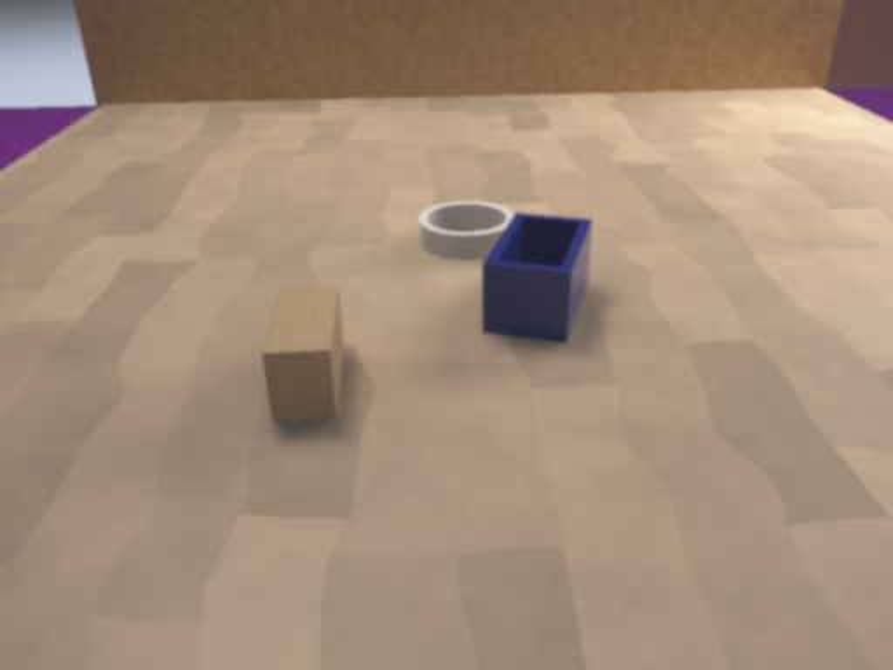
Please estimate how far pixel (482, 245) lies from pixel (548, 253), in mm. 76 millimetres
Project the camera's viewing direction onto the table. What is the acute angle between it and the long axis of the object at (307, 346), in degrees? 3 degrees
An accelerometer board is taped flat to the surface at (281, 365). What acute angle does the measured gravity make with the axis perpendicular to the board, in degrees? 90 degrees
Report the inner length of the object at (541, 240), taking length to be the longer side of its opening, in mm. 94 millimetres
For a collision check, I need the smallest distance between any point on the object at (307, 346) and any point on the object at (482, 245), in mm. 181 millimetres
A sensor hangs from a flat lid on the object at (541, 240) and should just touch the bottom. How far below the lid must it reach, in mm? 48 millimetres
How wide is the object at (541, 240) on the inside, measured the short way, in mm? 48 millimetres
